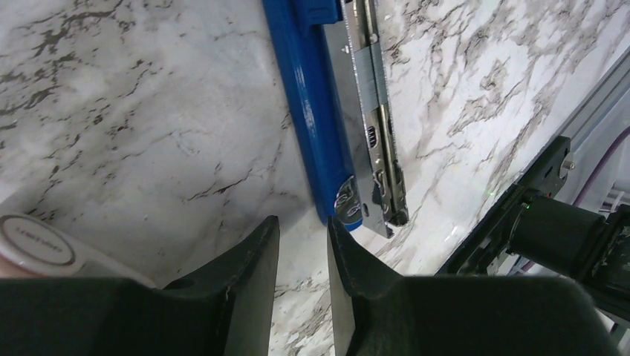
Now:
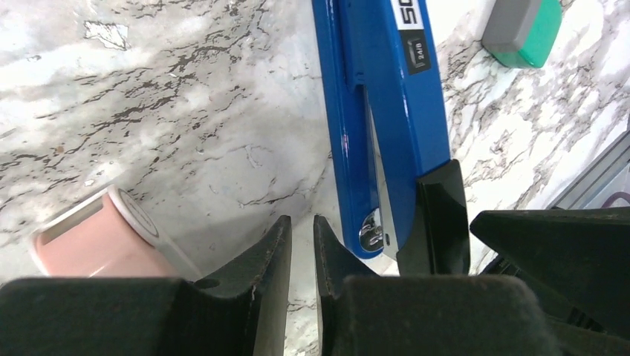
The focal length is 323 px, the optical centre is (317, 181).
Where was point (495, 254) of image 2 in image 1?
[497, 197]
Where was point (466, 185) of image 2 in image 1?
[457, 130]
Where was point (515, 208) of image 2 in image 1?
[515, 146]
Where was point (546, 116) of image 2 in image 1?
[544, 35]
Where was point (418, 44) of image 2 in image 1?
out of view
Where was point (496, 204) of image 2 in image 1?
[493, 145]
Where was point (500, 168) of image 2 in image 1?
[494, 105]
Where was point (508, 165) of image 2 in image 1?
[503, 100]
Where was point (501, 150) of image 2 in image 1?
[494, 84]
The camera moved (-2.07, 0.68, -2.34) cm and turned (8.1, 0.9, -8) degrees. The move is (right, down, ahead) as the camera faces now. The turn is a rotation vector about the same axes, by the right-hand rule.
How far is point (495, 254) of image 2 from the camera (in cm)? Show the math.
Same point in image 1: (497, 197)
Lens distortion: small
Without the rotation = (497, 197) rotated by (-8.1, -0.9, 8) degrees = (487, 268)
Parallax in y = 268 - 254 = 14 px
Pixels from centre = 268 - 181 = 87 px
Depth = (focal length * move down - pixels from centre * move ahead) / parallax = (323 * 0.68 - 87 * (-2.34)) / 14 = (219.64 - (-203.58)) / 14 = 423.22 / 14 = 30.2 cm
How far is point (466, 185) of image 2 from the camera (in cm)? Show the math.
Same point in image 1: (457, 130)
Lens distortion: small
Without the rotation = (457, 130) rotated by (-8.1, -0.9, 8) degrees = (452, 195)
Parallax in x = 452 - 466 = -14 px
Pixels from centre = 452 - 317 = 135 px
Depth = (focal length * move right - pixels from centre * move ahead) / parallax = (323 * (-2.07) - 135 * (-2.34)) / (-14) = (-668.61 - (-315.9)) / (-14) = -352.71 / (-14) = 25.2 cm
